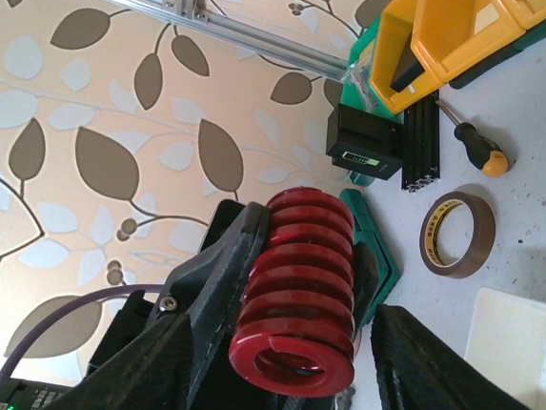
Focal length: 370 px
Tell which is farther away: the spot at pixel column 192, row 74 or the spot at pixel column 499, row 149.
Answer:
The spot at pixel column 192, row 74
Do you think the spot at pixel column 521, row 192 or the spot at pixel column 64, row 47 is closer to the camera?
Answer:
The spot at pixel column 521, row 192
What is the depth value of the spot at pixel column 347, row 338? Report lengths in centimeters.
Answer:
8.7 cm
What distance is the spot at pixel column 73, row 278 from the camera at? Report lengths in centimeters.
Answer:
62.7 cm
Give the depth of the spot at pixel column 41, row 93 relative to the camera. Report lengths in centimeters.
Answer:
63.6 cm
